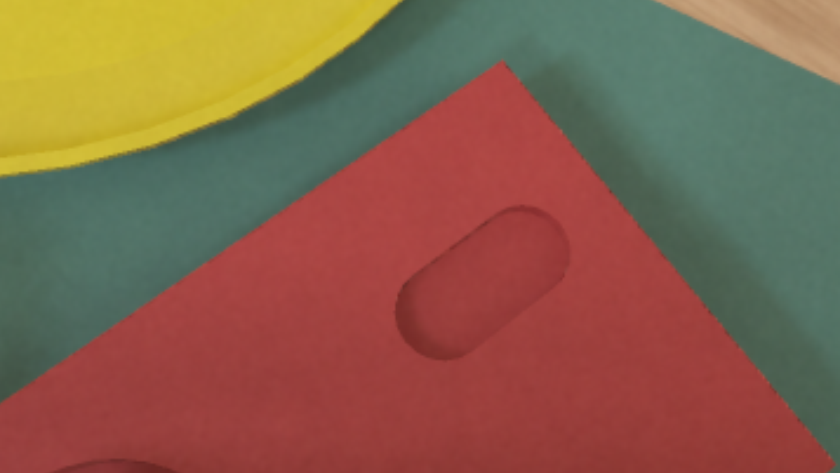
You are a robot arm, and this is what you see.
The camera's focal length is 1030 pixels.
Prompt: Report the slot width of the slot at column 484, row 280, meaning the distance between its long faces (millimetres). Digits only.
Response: 14

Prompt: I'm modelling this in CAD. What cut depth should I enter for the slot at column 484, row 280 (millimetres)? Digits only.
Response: 3

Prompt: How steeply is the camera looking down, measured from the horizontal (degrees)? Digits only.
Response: 74

